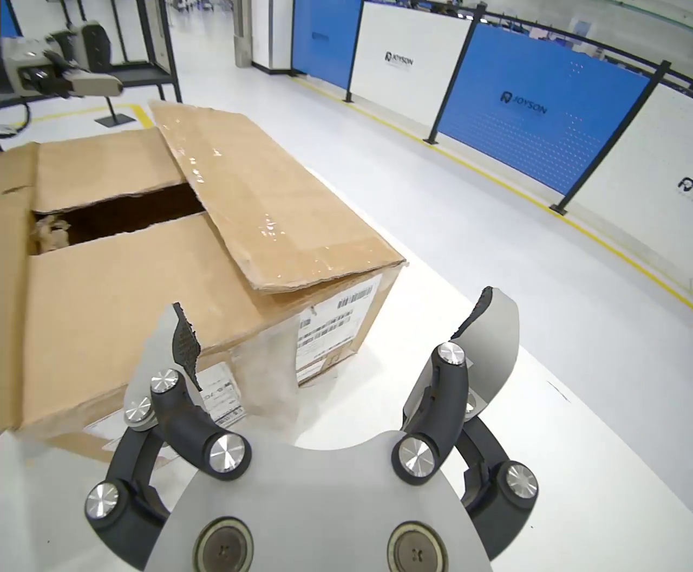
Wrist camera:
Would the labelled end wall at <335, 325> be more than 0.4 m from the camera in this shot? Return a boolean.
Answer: False
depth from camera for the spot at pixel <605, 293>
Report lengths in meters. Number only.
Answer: 1.49
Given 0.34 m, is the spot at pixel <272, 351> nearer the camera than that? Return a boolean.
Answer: True
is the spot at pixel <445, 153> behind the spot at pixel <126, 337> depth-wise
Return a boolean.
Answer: True
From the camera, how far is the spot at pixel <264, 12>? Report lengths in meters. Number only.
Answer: 3.22
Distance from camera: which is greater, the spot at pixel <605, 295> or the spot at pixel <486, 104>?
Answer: spot at pixel <486, 104>
